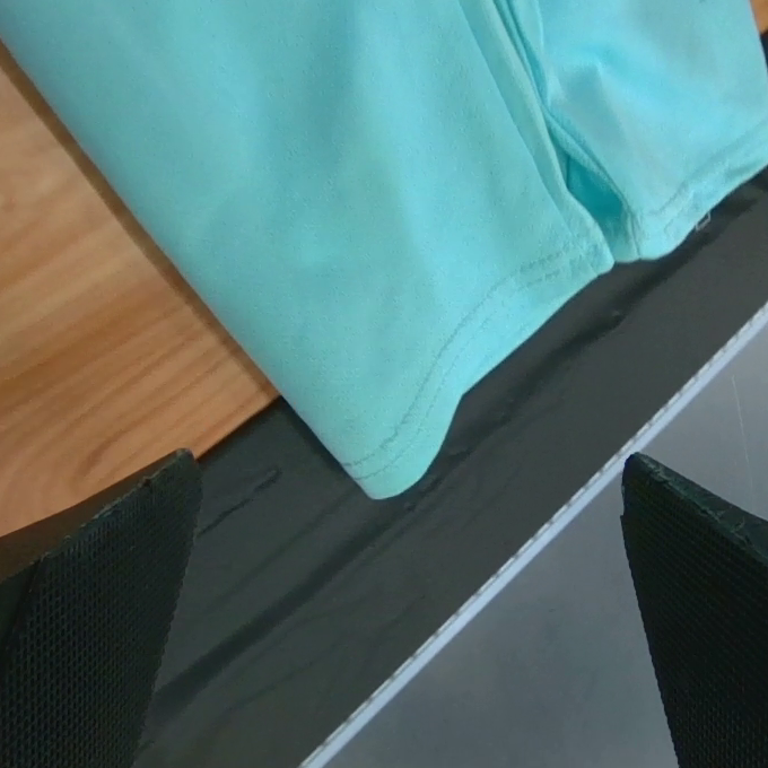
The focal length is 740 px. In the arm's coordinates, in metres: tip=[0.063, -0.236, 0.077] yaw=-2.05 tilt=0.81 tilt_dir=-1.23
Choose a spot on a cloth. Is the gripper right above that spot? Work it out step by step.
Cloth: at (394, 138)
Spot straight below the gripper: (279, 389)
Offset right in the image ≈ 0.038 m
Offset up in the image ≈ 0.064 m
Image right, in the arm's axes = (cos(yaw), sin(yaw)) = (cos(-2.05), sin(-2.05)) = (-0.461, -0.887)
Image up, in the arm's axes = (-sin(yaw), cos(yaw)) = (0.887, -0.461)
Move = offset right × image right + offset up × image up = 0.038 × (-0.461, -0.887) + 0.064 × (0.887, -0.461) = (0.039, -0.063) m
New position = tip + move = (0.063, -0.236) + (0.039, -0.063) = (0.102, -0.299) m
Length of the move = √(0.039² + (-0.063)²) = 0.074 m
Lined up (within 0.02 m)? 0.074 ≥ 0.02, so no
